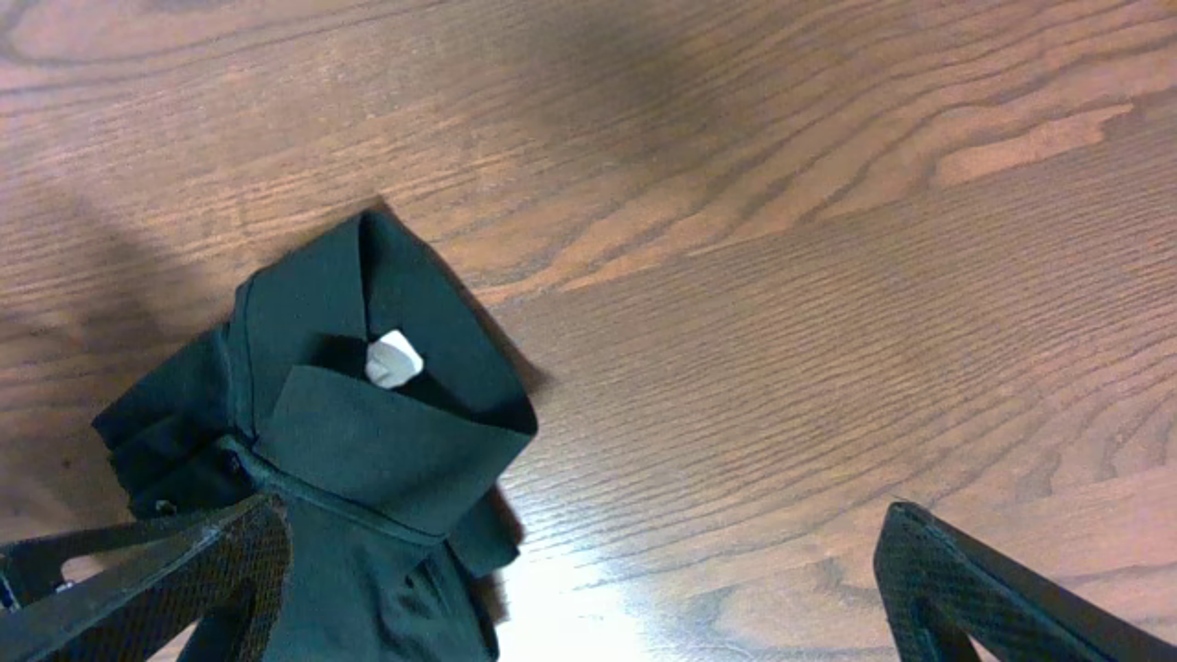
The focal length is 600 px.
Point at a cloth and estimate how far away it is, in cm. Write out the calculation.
Pixel: (260, 414)
Edge pixels: (226, 322), (470, 590)
Size in pixels = √((470 - 226)² + (590 - 322)²) = 362 px
True size ≈ 18.5 cm
Depth = focal length · true size / size in pixels = 600 · 18.5 / 362 = 30.7 cm
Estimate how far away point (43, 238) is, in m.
0.354
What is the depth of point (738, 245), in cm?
33.8
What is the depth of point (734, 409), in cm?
33.1
